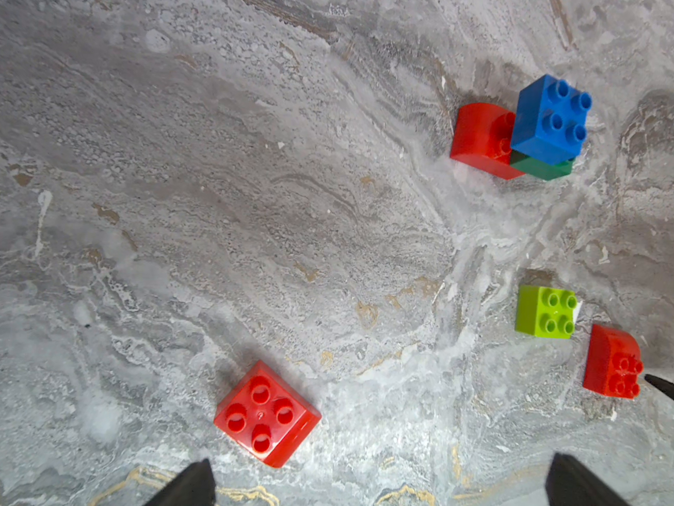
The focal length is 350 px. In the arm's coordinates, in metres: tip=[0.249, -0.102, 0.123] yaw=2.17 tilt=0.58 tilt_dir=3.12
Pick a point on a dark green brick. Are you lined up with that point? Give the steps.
Dark green brick: pixel (541, 168)
Going straight down, the gripper lands at: (313, 370)
Error right in the picture ≈ 0.132 m
Error up in the picture ≈ 0.110 m
Picture right, in the arm's axes = (cos(yaw), sin(yaw)) = (cos(2.17), sin(2.17)) = (-0.564, 0.826)
Picture up, in the arm's axes = (-sin(yaw), cos(yaw)) = (-0.826, -0.564)
Move = error right * picture right + error up * picture up = 0.132 * (-0.564, 0.826) + 0.110 * (-0.826, -0.564) = (-0.165, 0.047) m
Goal = tip + move = (0.249, -0.102) + (-0.165, 0.047) = (0.084, -0.055) m
Length of the move = sqrt((-0.165)^2 + 0.047^2) = 0.172 m
Lined up (within 0.02 m)? 0.172 >= 0.02, so no
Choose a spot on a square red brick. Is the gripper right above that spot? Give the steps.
Square red brick: pixel (267, 412)
Going straight down, the gripper lands at: (313, 370)
Error right in the picture ≈ -0.026 m
Error up in the picture ≈ -0.013 m
Picture right, in the arm's axes = (cos(yaw), sin(yaw)) = (cos(2.17), sin(2.17)) = (-0.564, 0.826)
Picture up, in the arm's axes = (-sin(yaw), cos(yaw)) = (-0.826, -0.564)
Move = error right * picture right + error up * picture up = -0.026 * (-0.564, 0.826) + (-0.013) * (-0.826, -0.564) = (0.025, -0.014) m
Goal = tip + move = (0.249, -0.102) + (0.025, -0.014) = (0.274, -0.116) m
Length of the move = sqrt(0.025^2 + (-0.014)^2) = 0.029 m
Lined up (within 0.02 m)? 0.029 >= 0.02, so no
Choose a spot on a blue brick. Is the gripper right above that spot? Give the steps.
Blue brick: pixel (551, 120)
Going straight down, the gripper lands at: (313, 370)
Error right in the picture ≈ 0.107 m
Error up in the picture ≈ 0.121 m
Picture right, in the arm's axes = (cos(yaw), sin(yaw)) = (cos(2.17), sin(2.17)) = (-0.564, 0.826)
Picture up, in the arm's axes = (-sin(yaw), cos(yaw)) = (-0.826, -0.564)
Move = error right * picture right + error up * picture up = 0.107 * (-0.564, 0.826) + 0.121 * (-0.826, -0.564) = (-0.160, 0.020) m
Goal = tip + move = (0.249, -0.102) + (-0.160, 0.020) = (0.089, -0.082) m
Length of the move = sqrt((-0.160)^2 + 0.020^2) = 0.161 m
Lined up (within 0.02 m)? 0.161 >= 0.02, so no
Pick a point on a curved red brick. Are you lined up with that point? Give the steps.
Curved red brick: pixel (480, 138)
Going straight down, the gripper lands at: (313, 370)
Error right in the picture ≈ 0.097 m
Error up in the picture ≈ 0.125 m
Picture right, in the arm's axes = (cos(yaw), sin(yaw)) = (cos(2.17), sin(2.17)) = (-0.564, 0.826)
Picture up, in the arm's axes = (-sin(yaw), cos(yaw)) = (-0.826, -0.564)
Move = error right * picture right + error up * picture up = 0.097 * (-0.564, 0.826) + 0.125 * (-0.826, -0.564) = (-0.158, 0.010) m
Goal = tip + move = (0.249, -0.102) + (-0.158, 0.010) = (0.091, -0.092) m
Length of the move = sqrt((-0.158)^2 + 0.010^2) = 0.158 m
Lined up (within 0.02 m)? 0.158 >= 0.02, so no
